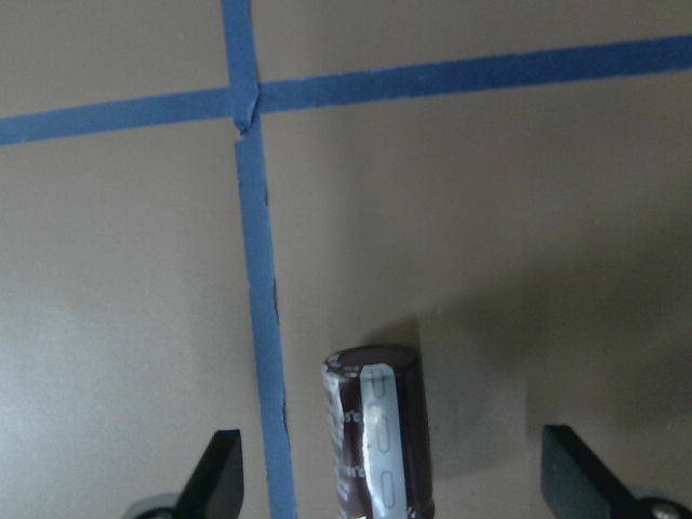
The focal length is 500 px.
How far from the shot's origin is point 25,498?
201mm

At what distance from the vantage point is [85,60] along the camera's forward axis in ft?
0.567

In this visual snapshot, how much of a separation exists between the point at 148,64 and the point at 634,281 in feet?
0.560

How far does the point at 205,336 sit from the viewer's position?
0.582 feet

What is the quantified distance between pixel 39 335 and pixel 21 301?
0.049 feet

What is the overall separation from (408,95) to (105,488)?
18.3 cm

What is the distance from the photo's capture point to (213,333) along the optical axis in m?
0.177

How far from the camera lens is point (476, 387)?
0.163 meters

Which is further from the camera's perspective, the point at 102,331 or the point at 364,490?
the point at 102,331

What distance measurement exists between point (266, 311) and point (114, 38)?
0.351 feet

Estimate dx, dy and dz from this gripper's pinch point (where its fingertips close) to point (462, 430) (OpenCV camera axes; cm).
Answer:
(2.5, -0.2, 0.5)

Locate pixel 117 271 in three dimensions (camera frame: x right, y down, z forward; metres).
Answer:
(-0.084, 0.005, 0.181)

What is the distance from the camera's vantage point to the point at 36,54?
0.176 meters

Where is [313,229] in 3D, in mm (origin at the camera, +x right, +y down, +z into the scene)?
(-13, -10, 166)

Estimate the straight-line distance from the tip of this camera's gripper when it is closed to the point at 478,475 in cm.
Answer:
3.4

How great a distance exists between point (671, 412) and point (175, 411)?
166 millimetres

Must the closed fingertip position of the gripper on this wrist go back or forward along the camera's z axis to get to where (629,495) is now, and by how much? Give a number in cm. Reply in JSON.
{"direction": "back", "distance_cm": 5.0}

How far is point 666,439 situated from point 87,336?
0.200m

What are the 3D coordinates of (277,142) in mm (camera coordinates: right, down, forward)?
(-24, -38, 164)

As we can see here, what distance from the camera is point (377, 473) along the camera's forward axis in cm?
14.2

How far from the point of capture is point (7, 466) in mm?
200

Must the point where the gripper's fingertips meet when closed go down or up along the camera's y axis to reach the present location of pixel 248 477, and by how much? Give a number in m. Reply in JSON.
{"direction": "down", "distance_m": 0.021}

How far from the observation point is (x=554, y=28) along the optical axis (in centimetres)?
14.5

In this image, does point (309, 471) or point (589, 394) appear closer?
point (589, 394)
